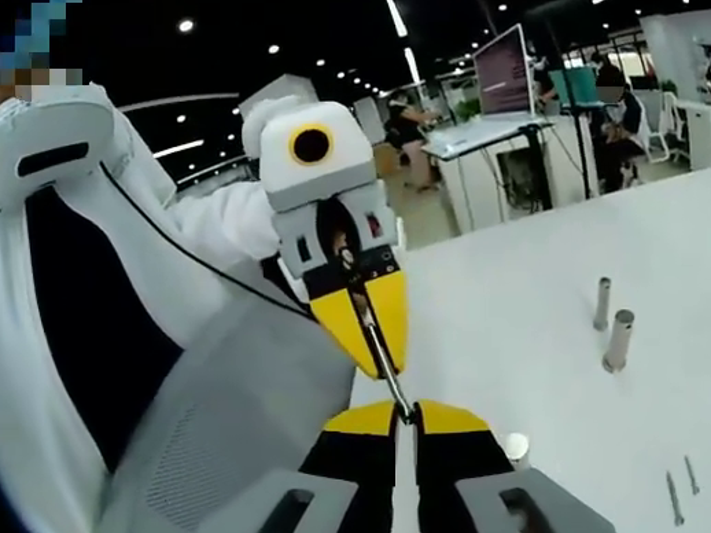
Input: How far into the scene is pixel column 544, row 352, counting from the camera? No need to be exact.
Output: Roughly 249 mm.
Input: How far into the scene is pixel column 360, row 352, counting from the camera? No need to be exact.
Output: Roughly 125 mm.
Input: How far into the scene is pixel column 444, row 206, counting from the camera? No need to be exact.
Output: Roughly 2905 mm.
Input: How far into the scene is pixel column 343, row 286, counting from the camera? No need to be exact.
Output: Roughly 147 mm.
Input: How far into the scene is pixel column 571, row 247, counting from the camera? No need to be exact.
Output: Roughly 369 mm.
